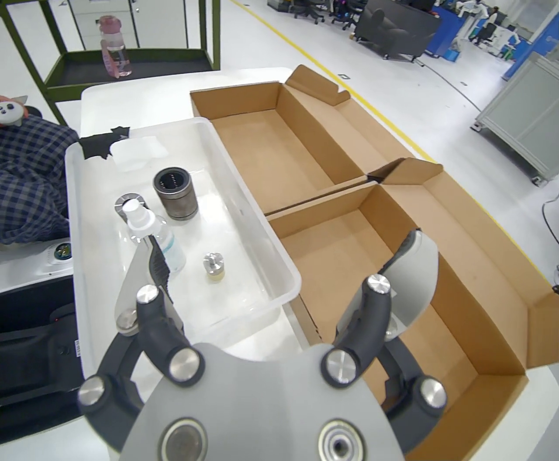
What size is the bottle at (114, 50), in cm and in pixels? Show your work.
Physical span ~ 21.3 cm
Edges: (106, 16), (120, 76)
Span in pixels = sqrt((120 - 106)**2 + (76 - 16)**2) = 62 px
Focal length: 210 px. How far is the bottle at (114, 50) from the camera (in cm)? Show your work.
Depth = focal length * physical span / span in pixels = 210 * 21.3 / 62 = 72.1 cm
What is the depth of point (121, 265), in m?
0.285
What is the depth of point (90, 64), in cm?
86.0
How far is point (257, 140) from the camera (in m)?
0.456
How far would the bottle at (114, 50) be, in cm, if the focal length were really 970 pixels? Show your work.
Depth = focal length * physical span / span in pixels = 970 * 21.3 / 62 = 333.2 cm
